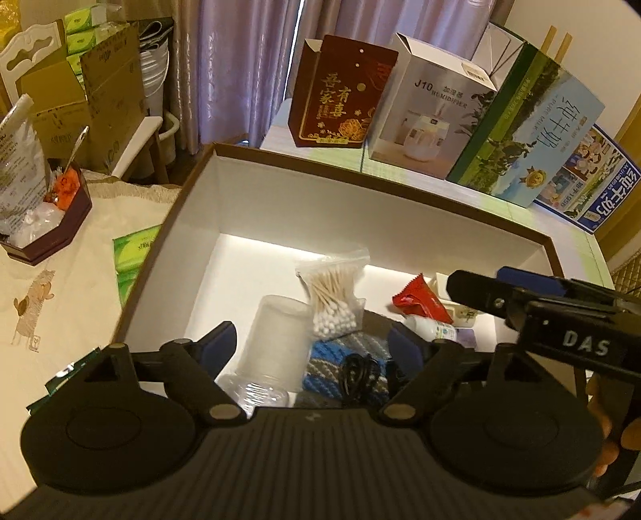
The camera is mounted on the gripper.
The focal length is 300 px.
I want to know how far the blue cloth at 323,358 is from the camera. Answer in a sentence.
From the viewpoint of this photo, the blue cloth at 323,358 is 236 mm away.
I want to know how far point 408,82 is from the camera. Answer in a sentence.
From the viewpoint of this photo, point 408,82 is 326 mm away.
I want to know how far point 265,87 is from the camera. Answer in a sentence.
From the viewpoint of this photo, point 265,87 is 1261 mm away.
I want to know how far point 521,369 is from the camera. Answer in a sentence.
From the viewpoint of this photo, point 521,369 is 71 mm away.
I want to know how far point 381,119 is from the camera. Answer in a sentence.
From the viewpoint of this photo, point 381,119 is 392 mm away.
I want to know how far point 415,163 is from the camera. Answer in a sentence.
From the viewpoint of this photo, point 415,163 is 432 mm away.
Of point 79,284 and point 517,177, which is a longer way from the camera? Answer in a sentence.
Given point 79,284 and point 517,177, the farther one from the lens is point 79,284.
